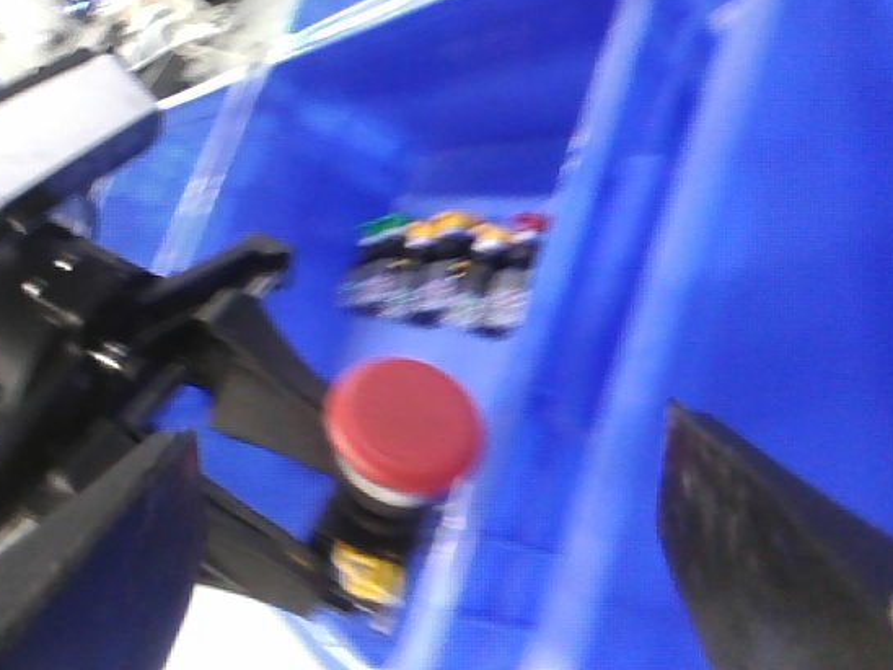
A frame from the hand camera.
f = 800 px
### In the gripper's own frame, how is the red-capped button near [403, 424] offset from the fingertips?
left: 0.005 m, down: 0.036 m, forward: 0.072 m

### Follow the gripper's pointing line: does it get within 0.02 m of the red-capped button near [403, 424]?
no

